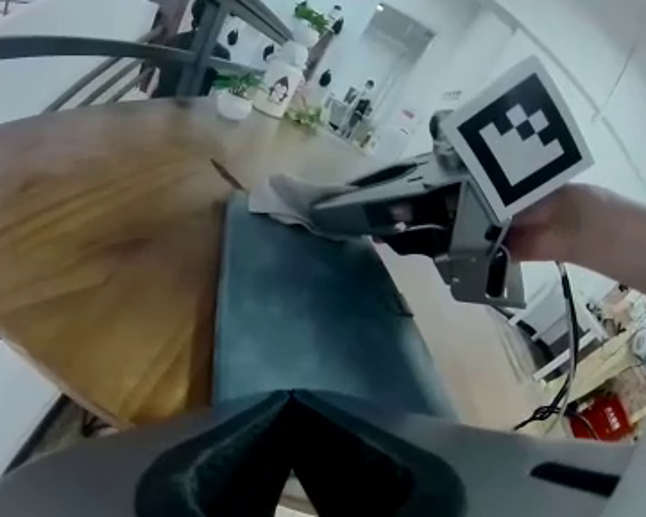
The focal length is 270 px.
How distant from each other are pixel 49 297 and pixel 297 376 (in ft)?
0.425

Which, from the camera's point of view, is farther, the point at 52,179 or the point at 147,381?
the point at 52,179

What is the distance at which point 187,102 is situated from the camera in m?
0.389

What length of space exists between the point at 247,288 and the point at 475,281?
159 millimetres

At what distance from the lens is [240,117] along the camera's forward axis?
431 millimetres

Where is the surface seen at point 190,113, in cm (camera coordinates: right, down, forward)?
(-19.8, -22.6, 35.6)

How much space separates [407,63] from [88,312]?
4552 millimetres

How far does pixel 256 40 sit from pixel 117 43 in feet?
13.677

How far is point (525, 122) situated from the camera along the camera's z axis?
0.362 ft

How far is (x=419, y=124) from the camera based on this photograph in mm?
2827

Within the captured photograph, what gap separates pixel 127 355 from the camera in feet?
0.317

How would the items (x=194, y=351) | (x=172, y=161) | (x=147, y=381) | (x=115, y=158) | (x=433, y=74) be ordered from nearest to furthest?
(x=147, y=381), (x=194, y=351), (x=115, y=158), (x=172, y=161), (x=433, y=74)

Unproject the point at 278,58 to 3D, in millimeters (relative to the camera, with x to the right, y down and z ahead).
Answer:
(-93, -471, 544)

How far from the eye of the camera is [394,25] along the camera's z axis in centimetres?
312.6

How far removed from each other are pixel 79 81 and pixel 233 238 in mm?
2470

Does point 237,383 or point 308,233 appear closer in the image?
point 237,383

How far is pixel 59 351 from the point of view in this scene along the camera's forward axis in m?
0.079

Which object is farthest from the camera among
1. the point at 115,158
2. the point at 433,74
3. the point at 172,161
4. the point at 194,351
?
the point at 433,74

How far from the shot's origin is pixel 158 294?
12.7 centimetres

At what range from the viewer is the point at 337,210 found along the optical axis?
0.206 m

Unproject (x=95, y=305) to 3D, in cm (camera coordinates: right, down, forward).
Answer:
(-10.8, 2.2, 10.2)

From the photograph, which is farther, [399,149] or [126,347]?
[399,149]

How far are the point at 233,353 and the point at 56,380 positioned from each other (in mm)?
82
